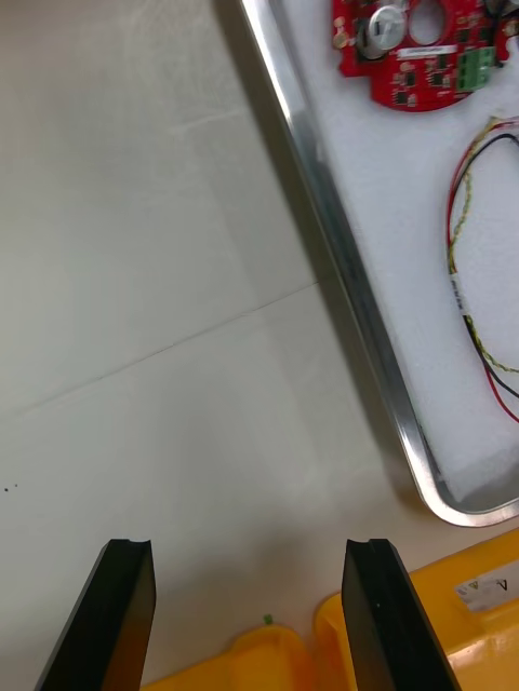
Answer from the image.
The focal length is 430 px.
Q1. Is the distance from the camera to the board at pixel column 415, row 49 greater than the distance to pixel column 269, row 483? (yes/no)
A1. no

